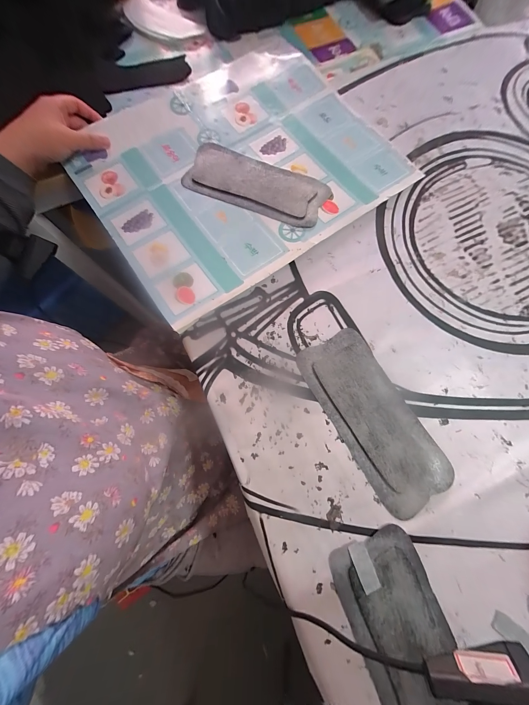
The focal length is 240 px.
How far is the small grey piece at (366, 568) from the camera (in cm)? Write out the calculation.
Endpoints: (354, 542), (374, 592)
Physical span ≈ 6.0 cm
Span in pixels = √((374 − 354)² + (592 − 542)²) = 54 px
Distance from the camera = focal length × physical span / span in pixels = 240 × 6.0 / 54 = 26.7 cm
